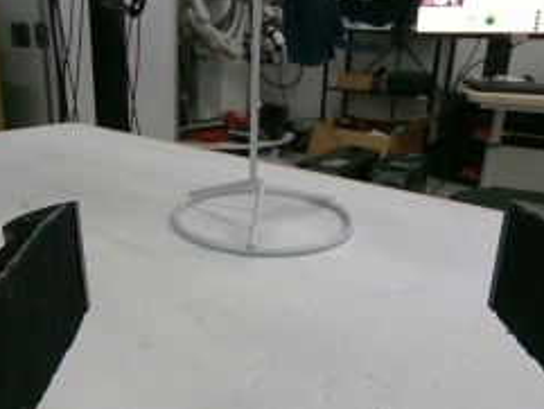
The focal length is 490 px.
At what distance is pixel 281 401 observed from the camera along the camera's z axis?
0.19m

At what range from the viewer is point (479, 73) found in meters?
2.91

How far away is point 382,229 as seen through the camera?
372 millimetres

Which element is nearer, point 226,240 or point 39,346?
point 39,346

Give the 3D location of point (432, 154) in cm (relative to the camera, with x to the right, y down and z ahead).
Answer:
(90.8, -28.3, 287.3)

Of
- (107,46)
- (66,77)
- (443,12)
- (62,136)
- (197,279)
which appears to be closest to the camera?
(197,279)

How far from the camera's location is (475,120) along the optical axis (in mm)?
2675

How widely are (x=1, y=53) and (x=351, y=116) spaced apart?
6.545ft

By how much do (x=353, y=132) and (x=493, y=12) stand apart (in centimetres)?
117.3

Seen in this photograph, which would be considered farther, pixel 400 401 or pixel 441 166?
pixel 441 166

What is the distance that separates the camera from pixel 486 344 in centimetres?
23.8

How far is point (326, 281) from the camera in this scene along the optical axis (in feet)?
0.95

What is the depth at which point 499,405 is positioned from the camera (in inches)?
7.82

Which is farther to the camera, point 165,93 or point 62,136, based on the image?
point 165,93

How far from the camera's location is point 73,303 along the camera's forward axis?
9.2cm

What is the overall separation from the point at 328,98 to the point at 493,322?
10.865 ft

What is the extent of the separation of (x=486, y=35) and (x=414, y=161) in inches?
19.41

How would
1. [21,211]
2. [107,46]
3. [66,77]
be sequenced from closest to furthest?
[21,211]
[107,46]
[66,77]

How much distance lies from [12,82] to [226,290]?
96.36 inches

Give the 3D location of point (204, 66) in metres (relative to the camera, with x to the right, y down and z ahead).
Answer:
(-0.455, -0.914, 3.241)

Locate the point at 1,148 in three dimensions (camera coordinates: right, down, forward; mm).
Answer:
(-327, -68, 568)

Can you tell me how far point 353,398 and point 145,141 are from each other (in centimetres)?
50.6

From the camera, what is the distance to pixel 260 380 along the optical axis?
20.3 cm
